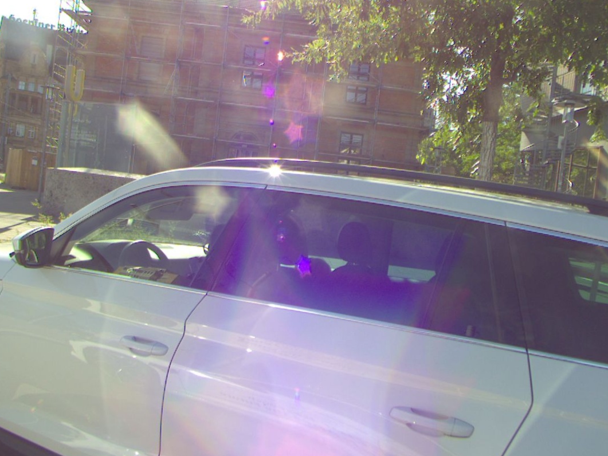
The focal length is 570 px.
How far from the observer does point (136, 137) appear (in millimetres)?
23977

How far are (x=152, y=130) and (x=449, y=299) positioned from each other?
24614mm

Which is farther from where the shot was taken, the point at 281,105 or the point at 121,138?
the point at 281,105

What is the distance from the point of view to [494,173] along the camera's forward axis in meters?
4.71

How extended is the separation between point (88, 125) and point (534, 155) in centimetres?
2176

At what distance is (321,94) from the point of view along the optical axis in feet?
108

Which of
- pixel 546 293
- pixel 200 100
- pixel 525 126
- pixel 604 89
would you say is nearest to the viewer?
pixel 546 293

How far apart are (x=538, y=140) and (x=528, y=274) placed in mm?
37989

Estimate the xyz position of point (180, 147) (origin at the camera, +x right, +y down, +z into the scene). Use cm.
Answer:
(-728, -457, 3282)

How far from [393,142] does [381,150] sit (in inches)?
33.2

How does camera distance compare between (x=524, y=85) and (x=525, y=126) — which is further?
(x=525, y=126)

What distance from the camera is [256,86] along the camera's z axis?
38.0m

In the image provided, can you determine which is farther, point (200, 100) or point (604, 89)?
point (200, 100)

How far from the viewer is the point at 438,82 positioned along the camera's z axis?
488 centimetres

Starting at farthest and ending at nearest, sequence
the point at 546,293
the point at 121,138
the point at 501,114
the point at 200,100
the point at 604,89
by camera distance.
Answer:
the point at 200,100
the point at 121,138
the point at 501,114
the point at 604,89
the point at 546,293

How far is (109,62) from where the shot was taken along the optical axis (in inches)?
1280

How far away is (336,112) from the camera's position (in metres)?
32.9

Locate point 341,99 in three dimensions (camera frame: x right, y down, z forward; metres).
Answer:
(2.10, -6.96, 31.82)

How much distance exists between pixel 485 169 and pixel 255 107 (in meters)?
27.3

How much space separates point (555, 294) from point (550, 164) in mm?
30762

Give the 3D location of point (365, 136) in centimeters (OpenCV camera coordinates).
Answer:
(357, -521, 3312)

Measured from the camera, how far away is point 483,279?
1824mm

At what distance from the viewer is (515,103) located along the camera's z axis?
5.30 m
